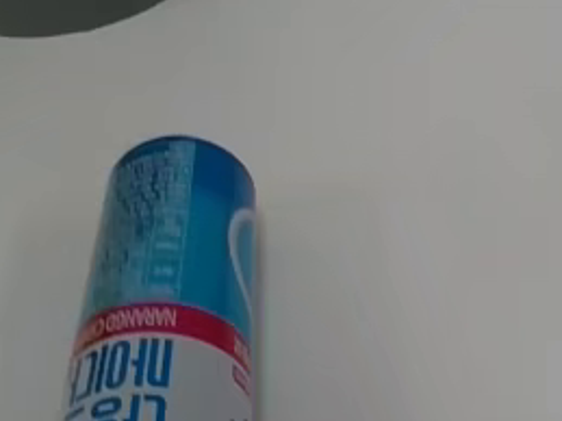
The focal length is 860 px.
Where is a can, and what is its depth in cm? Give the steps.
Position in the image: (157, 354)
Edge pixels: (77, 339), (255, 374)
Size in pixels = √((255 − 77)² + (374 − 339)²) = 181 px
True size ≈ 5.1 cm
Distance from the camera = focal length × true size ÷ size in pixels = 860 × 5.1 ÷ 181 = 24.2 cm
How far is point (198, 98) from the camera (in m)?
0.401
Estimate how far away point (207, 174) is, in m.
0.280
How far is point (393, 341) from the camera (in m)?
0.283
